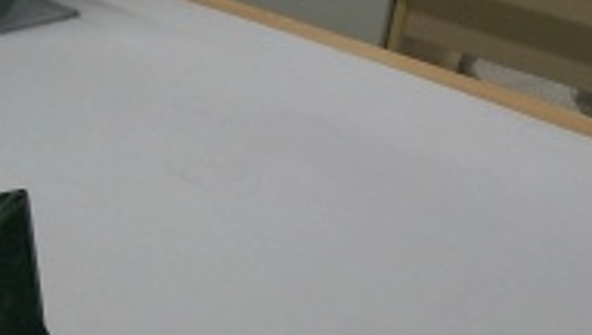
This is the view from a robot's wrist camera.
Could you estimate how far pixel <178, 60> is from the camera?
17.1in
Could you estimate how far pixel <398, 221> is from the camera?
11.9in
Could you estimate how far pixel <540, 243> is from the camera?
11.9in
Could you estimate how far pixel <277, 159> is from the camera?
13.2in
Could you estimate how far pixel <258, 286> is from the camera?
9.8in
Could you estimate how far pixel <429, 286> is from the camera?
10.3in
